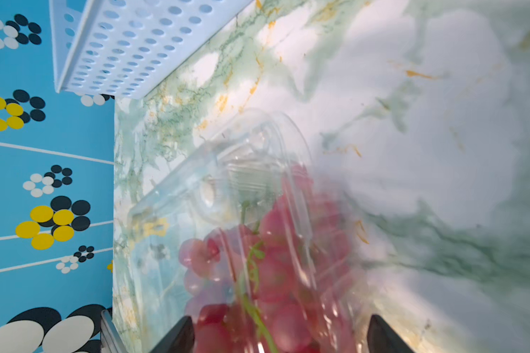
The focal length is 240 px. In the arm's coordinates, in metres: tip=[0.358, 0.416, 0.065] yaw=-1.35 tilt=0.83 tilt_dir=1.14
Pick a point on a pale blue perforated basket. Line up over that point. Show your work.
Pale blue perforated basket: at (140, 39)
Where the gripper would land: (337, 289)
Offset right in the picture ≈ -0.147 m
Offset up in the picture ≈ 0.166 m
Picture right, in the arm's axes = (cos(yaw), sin(yaw)) = (cos(-1.35), sin(-1.35)) = (0.219, -0.976)
Picture up, in the arm's axes = (-sin(yaw), cos(yaw)) = (0.976, 0.219)
Move = offset right × picture right + offset up × picture up = -0.147 × (0.219, -0.976) + 0.166 × (0.976, 0.219) = (0.130, 0.180) m
New position = tip + move = (0.358, 0.416) + (0.130, 0.180) = (0.488, 0.596) m
Distance to move = √(0.130² + 0.180²) = 0.222 m
Already lined up (within 0.02 m)? 0.222 ≥ 0.02, so no
